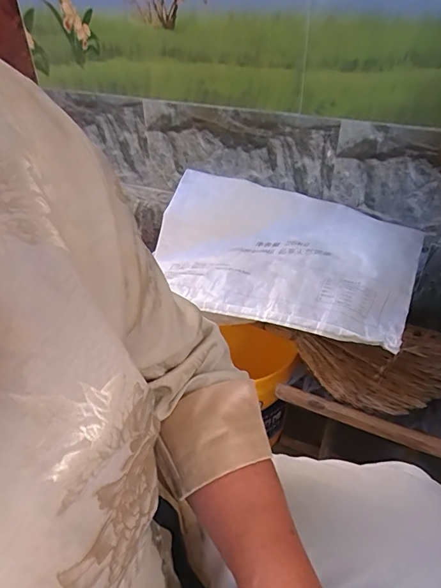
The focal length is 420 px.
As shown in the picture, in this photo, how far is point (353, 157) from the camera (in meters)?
0.756

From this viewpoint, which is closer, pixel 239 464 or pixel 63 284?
pixel 63 284

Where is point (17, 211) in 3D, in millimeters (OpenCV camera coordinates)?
(-81, -33, 169)

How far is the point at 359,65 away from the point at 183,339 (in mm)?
647

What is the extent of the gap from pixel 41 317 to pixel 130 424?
5.6 cm

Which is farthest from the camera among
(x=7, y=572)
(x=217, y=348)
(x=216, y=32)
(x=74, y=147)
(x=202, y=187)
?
(x=202, y=187)

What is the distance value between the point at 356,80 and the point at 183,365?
61.2cm

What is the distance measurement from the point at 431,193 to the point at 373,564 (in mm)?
598

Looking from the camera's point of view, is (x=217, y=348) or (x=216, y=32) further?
(x=216, y=32)

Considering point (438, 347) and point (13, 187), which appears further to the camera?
point (438, 347)

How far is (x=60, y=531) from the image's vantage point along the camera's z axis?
14.7 cm

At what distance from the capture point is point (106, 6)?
78.9 centimetres

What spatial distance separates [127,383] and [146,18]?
80.9 cm

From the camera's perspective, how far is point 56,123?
0.664 feet

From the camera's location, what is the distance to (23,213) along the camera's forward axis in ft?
0.555

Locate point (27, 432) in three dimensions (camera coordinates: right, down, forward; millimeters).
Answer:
(-70, 50, 153)

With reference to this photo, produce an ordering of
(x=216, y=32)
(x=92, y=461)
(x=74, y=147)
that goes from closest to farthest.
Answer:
1. (x=92, y=461)
2. (x=74, y=147)
3. (x=216, y=32)

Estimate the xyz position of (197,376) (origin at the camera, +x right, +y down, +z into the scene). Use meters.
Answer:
(-0.017, 0.062, 0.315)

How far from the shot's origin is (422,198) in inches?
29.33

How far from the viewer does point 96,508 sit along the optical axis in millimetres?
162

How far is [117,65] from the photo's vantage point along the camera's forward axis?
0.853 metres

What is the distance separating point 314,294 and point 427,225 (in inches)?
11.66

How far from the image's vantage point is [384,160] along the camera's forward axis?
73.0 centimetres
